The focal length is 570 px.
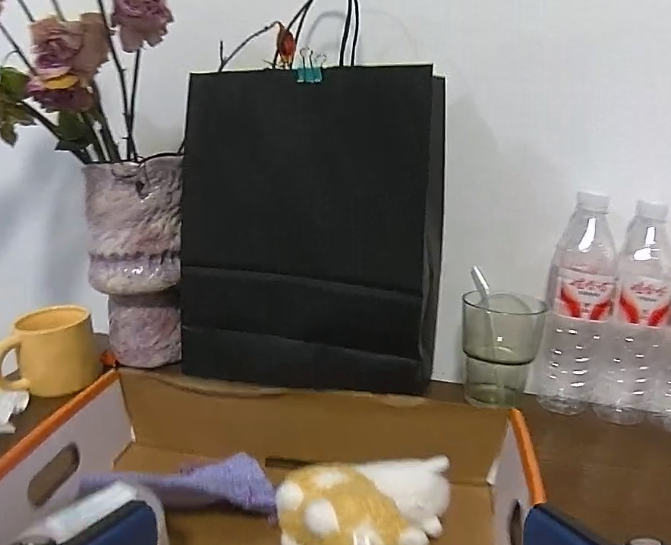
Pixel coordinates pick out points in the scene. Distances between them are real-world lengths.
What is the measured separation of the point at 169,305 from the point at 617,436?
19.80 inches

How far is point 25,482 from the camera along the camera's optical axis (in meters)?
0.32

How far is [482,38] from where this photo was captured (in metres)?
0.53

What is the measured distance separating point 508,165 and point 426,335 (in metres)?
0.20

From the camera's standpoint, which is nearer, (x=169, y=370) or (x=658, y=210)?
(x=658, y=210)

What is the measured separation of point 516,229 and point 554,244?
0.04 metres

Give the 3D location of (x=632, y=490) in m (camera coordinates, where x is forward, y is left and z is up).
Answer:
(0.401, -0.252, -0.175)

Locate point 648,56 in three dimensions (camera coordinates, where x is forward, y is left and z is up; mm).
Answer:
(477, -308, 231)

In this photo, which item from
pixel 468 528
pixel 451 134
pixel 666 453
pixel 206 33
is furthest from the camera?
pixel 206 33

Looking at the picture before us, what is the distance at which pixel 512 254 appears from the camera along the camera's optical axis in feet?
1.88

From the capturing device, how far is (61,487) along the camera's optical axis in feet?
1.16

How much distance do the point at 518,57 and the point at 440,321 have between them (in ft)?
0.97

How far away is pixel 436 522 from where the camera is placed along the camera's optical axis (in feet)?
1.12

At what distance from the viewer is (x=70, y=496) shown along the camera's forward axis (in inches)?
14.19

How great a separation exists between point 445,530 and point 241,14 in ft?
1.88

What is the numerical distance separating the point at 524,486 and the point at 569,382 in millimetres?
257

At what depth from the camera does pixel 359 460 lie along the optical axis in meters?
0.42

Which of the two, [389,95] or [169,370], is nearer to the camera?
[389,95]

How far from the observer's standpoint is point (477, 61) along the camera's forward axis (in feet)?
1.77

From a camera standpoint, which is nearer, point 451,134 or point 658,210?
point 658,210

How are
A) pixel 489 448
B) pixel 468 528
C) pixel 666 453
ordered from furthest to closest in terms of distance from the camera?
pixel 666 453
pixel 489 448
pixel 468 528

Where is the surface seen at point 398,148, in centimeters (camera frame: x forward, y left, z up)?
(47.4, -5.3, 10.7)

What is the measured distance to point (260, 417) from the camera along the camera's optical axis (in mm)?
429
